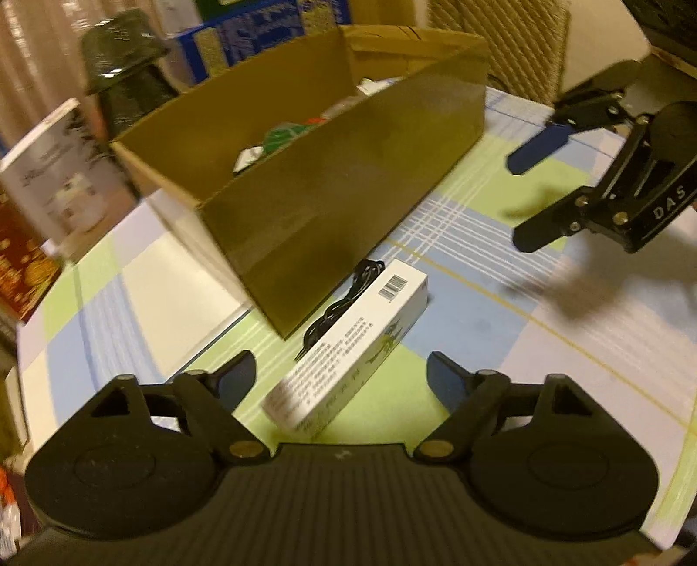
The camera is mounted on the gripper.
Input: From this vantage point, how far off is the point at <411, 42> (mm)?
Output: 304 millimeters
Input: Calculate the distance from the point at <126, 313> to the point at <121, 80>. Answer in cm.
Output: 28.1 centimeters
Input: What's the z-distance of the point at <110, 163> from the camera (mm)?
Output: 323 millimeters
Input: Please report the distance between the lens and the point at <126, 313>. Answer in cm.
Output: 27.0 centimeters
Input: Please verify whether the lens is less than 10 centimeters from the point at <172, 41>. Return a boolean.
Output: False
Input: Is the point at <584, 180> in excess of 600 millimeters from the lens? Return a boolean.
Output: False
